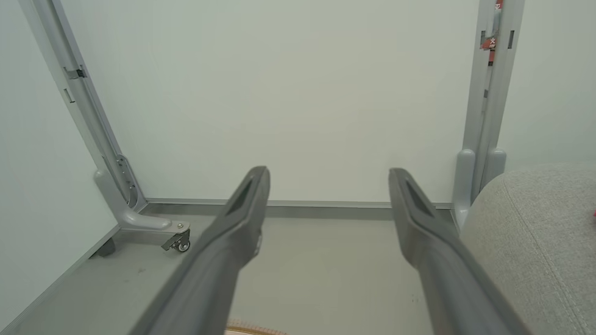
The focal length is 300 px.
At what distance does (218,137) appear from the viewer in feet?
2.582

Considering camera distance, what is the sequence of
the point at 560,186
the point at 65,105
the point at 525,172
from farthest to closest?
1. the point at 65,105
2. the point at 525,172
3. the point at 560,186

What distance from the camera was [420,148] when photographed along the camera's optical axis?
2.229ft

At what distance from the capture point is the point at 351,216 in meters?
0.850

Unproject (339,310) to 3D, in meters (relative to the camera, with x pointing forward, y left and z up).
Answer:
(0.614, -0.086, -0.290)

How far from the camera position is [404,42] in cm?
57.5

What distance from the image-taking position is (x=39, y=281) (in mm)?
659

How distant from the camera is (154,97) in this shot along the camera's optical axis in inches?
30.28

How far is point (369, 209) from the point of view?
2.730 ft

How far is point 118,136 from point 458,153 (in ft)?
2.935

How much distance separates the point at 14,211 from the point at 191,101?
41.4cm

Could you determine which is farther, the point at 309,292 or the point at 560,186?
the point at 309,292

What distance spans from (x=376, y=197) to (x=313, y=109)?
0.285 metres

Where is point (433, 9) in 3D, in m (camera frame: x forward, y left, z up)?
(0.535, -0.260, 0.302)

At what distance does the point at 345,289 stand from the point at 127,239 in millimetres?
654

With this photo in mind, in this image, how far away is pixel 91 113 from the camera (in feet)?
2.589

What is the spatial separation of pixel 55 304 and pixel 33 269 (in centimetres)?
15.8

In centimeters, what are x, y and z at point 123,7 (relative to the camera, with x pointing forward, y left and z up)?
(66.6, 39.1, 36.0)

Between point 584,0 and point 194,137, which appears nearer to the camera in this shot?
point 584,0

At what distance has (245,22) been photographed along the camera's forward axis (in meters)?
0.626

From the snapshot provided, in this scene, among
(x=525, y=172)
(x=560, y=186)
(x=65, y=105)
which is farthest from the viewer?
(x=65, y=105)

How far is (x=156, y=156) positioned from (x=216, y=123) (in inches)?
8.93
